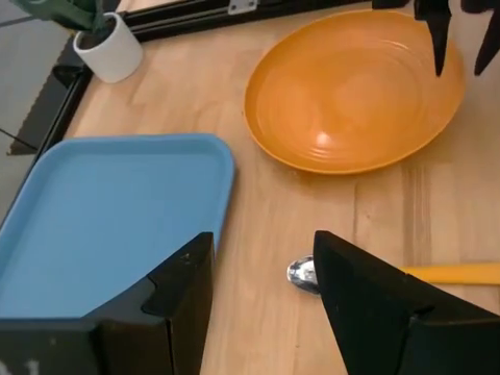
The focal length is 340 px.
If this photo were rotated 180 degrees, which side would the plate @ (349, 100) be on, right or left?
Options: left | right
Answer:
left
Placing a thin print of this photo face down on a lightbox and looking down through the paper, which side would the tray @ (122, 196) appear on: left or right?
Options: left | right
Answer:
right
